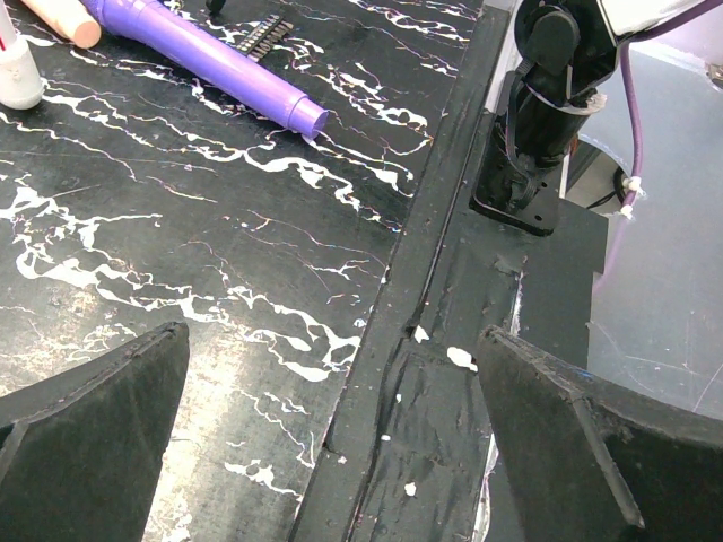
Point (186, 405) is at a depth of 26.5 cm.
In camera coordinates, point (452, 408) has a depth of 30.2 cm.
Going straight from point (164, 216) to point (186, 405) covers 13.4 cm.
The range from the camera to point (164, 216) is 32.8 cm.
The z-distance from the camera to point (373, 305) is 32.8 cm.
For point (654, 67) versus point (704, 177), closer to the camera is point (704, 177).
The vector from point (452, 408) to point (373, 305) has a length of 8.2 cm.
